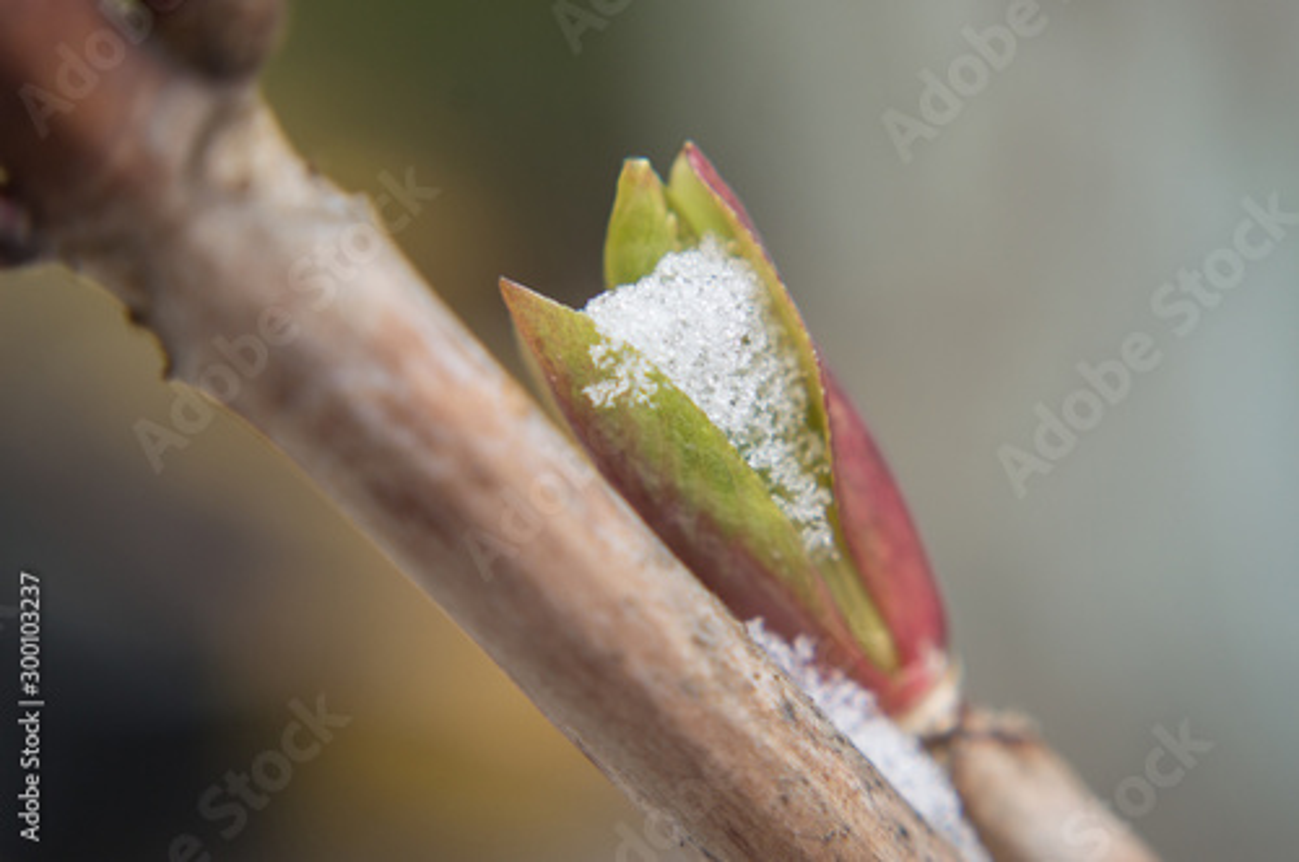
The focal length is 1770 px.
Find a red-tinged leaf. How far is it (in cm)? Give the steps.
Location: (679, 479)
Opposite edges: (502, 286), (850, 665)
Apparent span = √((850 − 502)² + (665 − 286)²) = 515 px
Real span ≈ 1.2 cm
Depth = focal length × real span ÷ apparent span = 1770 × 1.2 ÷ 515 = 4.1 cm
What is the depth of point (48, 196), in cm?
3.2
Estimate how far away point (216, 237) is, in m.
0.03
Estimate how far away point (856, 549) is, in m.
0.05
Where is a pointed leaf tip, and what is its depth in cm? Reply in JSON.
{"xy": [637, 227], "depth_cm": 4.4}
